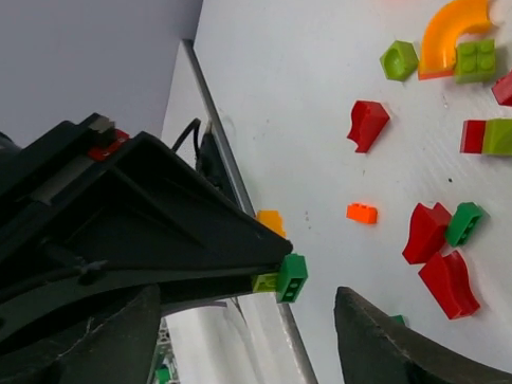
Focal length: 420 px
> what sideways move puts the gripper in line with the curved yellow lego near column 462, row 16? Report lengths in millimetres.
Right: 103 millimeters
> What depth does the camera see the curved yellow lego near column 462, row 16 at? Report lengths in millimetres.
~200 millimeters
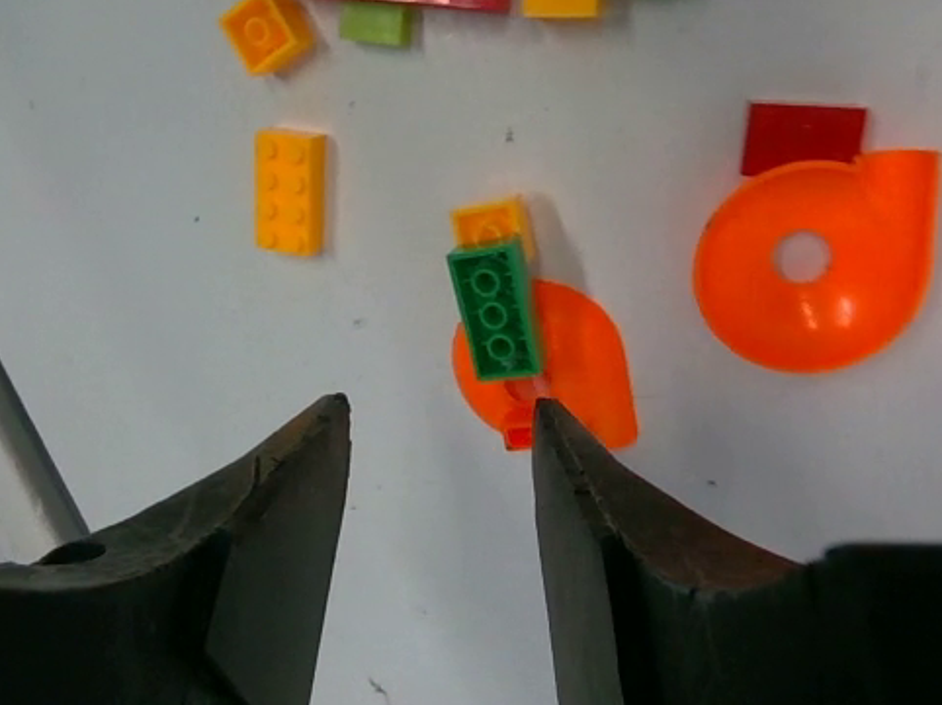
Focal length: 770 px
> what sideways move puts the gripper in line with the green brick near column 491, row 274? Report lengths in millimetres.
Right: 11 millimeters
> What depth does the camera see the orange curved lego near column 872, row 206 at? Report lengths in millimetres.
~160 millimeters
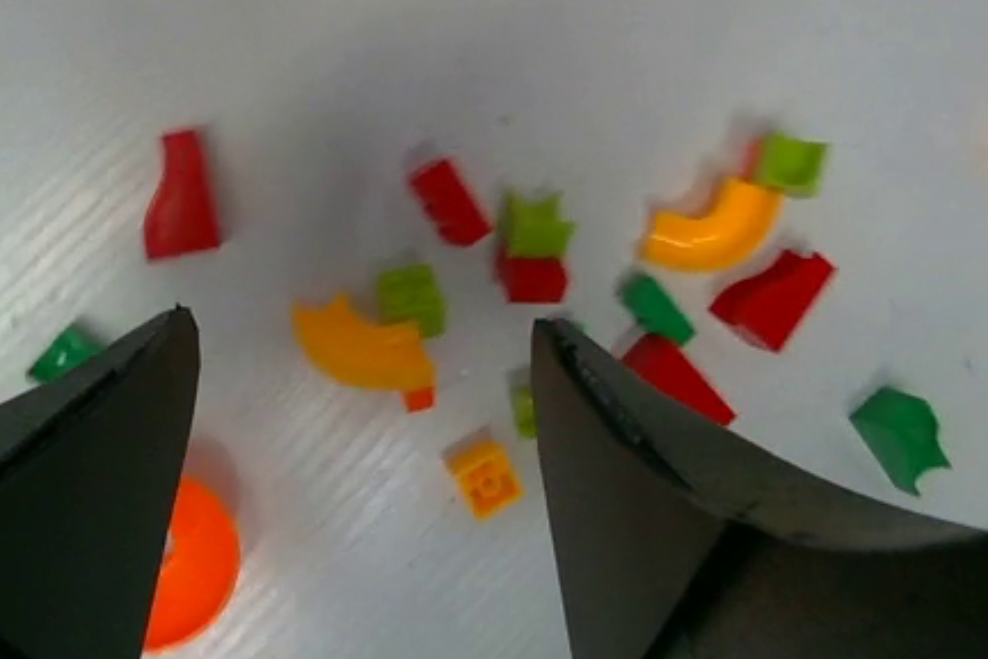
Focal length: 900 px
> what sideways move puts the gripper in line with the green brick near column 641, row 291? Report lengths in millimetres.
Right: 76 millimeters
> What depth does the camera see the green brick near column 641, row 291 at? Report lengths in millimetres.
~260 millimeters
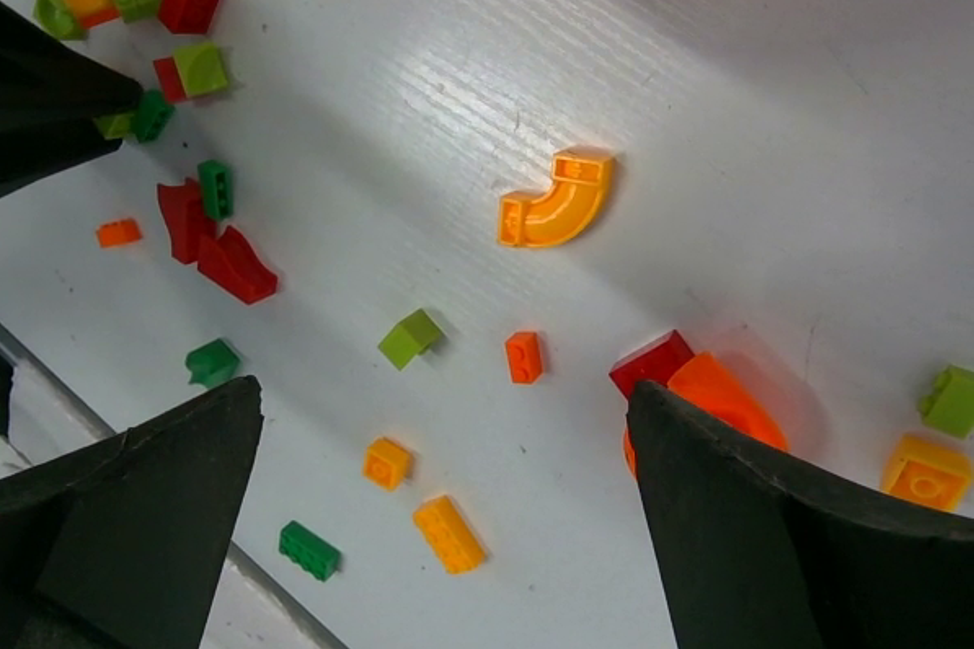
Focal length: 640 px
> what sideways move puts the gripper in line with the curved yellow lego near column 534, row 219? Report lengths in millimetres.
Right: 27 millimeters
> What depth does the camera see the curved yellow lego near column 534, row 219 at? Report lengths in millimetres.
~202 millimeters
